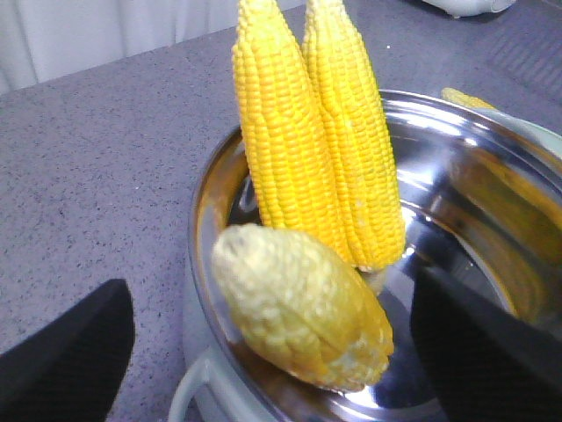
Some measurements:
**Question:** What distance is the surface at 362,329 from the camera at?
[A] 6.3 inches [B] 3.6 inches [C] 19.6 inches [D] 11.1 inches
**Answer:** [A]

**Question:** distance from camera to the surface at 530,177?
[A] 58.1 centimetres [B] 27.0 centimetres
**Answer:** [B]

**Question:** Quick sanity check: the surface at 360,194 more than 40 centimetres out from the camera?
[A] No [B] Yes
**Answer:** [A]

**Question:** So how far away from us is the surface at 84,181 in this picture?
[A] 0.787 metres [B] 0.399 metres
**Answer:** [B]

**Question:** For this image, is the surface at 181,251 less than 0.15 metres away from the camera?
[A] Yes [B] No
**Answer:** [B]

